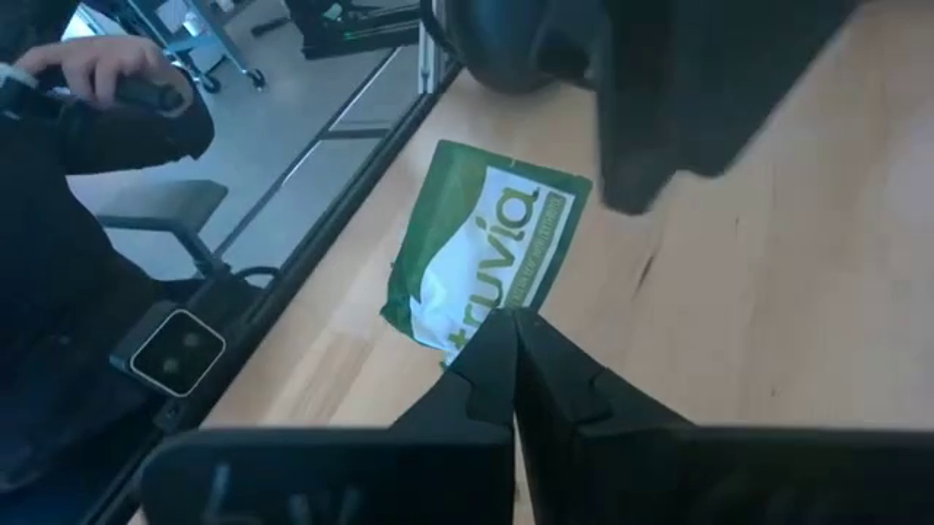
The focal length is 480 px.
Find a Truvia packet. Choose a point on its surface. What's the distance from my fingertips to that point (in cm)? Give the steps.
Where the fingertips would meet: pixel (510, 341), depth ≈ 10.9 cm
Truvia packet: pixel (482, 250), depth ≈ 11.4 cm
Forward = object depth − fingertip depth = 11.4 − 10.9 = 0.5 cm
Right of the fingertips ≈ -0.6 cm
Down from the fingertips ≈ -2.1 cm
Straight-line distance = √(forward² + right² + down²) = √(0.5² + (-0.6)² + (-2.1)²) = 2.2 cm
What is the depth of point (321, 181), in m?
2.04
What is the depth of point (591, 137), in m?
0.34
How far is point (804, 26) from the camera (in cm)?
8.9
